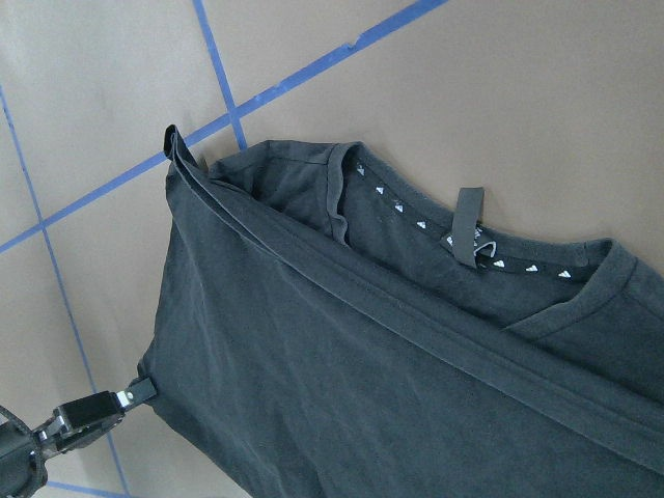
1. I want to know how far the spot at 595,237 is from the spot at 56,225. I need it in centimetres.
Around 59.5 centimetres, point to point.
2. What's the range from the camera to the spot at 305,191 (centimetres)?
Around 37.4 centimetres.
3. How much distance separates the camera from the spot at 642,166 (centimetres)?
Roughly 25.9 centimetres from the viewpoint.
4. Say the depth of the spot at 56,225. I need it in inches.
23.7 inches, roughly.
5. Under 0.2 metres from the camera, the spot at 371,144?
No
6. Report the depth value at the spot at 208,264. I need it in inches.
17.8 inches from the camera.
